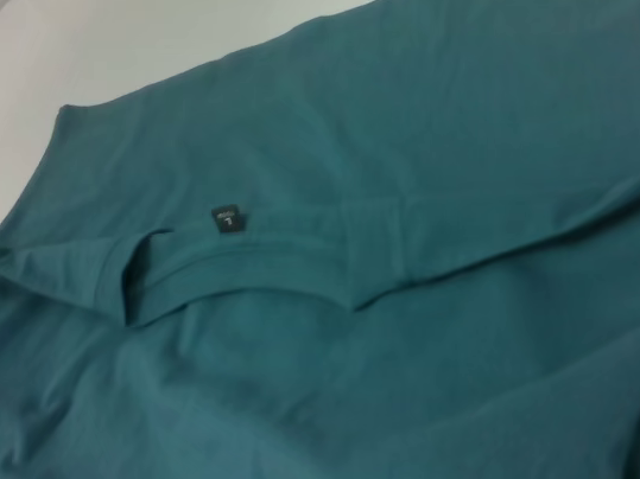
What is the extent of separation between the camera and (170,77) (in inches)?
24.13

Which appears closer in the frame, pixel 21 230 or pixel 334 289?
pixel 334 289

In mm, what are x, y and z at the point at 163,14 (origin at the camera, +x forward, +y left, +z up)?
(724, 157, 225)

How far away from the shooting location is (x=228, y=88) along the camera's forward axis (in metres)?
0.54

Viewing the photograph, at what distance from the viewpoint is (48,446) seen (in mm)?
372

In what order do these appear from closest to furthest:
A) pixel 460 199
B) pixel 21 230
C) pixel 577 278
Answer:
1. pixel 577 278
2. pixel 460 199
3. pixel 21 230

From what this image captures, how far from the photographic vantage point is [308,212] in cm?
39.5

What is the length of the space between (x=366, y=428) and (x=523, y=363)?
0.07 meters

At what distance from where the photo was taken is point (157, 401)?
1.161 ft

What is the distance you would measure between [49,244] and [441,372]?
1.119ft

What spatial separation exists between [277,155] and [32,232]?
21.3cm

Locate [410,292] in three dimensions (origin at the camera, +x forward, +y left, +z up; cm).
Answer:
(32.0, -4.0, -2.4)

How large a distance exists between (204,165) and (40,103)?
32.8 cm

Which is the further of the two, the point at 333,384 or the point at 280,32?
the point at 280,32

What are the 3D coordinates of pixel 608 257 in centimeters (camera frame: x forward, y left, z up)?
(28.3, -11.3, -0.7)

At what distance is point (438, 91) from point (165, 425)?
0.23 meters

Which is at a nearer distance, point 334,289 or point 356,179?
point 334,289

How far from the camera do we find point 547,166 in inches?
13.09

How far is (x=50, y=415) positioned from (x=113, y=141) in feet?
0.85

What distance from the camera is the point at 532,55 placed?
0.39 m

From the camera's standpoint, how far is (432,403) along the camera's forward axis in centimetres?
27.1

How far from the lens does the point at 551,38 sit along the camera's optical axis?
1.293 feet

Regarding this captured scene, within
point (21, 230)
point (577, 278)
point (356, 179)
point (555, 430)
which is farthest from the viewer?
point (21, 230)
